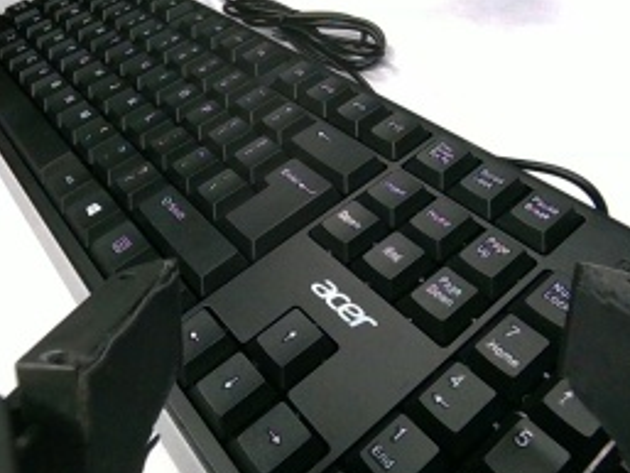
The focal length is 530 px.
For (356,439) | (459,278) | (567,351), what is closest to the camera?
(567,351)

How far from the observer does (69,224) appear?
19.2 centimetres

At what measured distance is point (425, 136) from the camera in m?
0.188

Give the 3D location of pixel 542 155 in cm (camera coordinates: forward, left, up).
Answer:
(19.5, -8.3, 3.0)

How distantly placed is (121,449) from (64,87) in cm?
22.8

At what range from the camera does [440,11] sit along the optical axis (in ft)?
0.954

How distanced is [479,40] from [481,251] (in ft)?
0.514

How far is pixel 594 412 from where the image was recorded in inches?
3.29

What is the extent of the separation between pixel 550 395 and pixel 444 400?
0.023 metres

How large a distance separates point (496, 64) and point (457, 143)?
8.9 centimetres

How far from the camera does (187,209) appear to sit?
0.181m

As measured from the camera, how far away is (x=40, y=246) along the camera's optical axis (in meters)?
0.206

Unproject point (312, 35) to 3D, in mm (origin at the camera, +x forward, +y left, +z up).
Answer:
(273, 1, 102)

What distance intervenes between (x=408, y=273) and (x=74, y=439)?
0.104 m

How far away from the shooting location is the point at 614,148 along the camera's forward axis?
0.193 metres

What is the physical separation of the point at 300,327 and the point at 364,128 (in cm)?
8.4

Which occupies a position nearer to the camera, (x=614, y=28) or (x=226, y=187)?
(x=226, y=187)

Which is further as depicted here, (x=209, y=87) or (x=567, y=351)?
(x=209, y=87)

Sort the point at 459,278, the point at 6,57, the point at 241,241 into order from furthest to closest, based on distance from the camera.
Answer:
the point at 6,57 → the point at 241,241 → the point at 459,278

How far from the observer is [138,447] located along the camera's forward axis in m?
0.074

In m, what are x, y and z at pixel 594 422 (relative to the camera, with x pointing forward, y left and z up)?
(0.113, -0.060, -0.040)

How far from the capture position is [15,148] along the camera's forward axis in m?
0.233

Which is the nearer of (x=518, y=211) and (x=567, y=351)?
(x=567, y=351)
